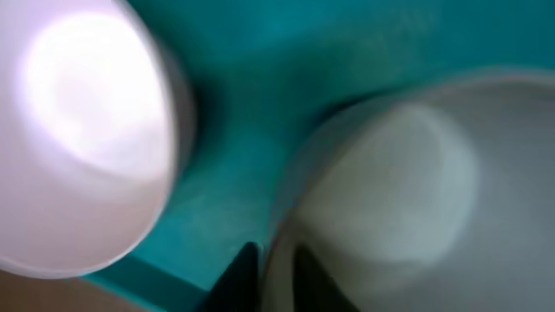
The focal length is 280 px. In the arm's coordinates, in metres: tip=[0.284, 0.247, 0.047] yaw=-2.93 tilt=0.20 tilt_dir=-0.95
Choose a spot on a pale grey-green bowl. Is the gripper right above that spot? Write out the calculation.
Pale grey-green bowl: pixel (391, 191)
Going straight down, the gripper lands at: (283, 200)
Gap right in the image ≈ 0.049 m
Gap up in the image ≈ 0.011 m
Image right, in the arm's axes = (cos(yaw), sin(yaw)) = (cos(-2.93), sin(-2.93)) = (-0.978, -0.210)
Image up, in the arm's axes = (-sin(yaw), cos(yaw)) = (0.210, -0.978)
Move = gap right × image right + gap up × image up = 0.049 × (-0.978, -0.210) + 0.011 × (0.210, -0.978) = (-0.046, -0.021) m
New position = tip + move = (0.284, 0.247) + (-0.046, -0.021) = (0.238, 0.226) m
Distance to move = √((-0.046)² + (-0.021)²) = 0.051 m
Lined up (within 0.02 m)? 0.051 ≥ 0.02, so no
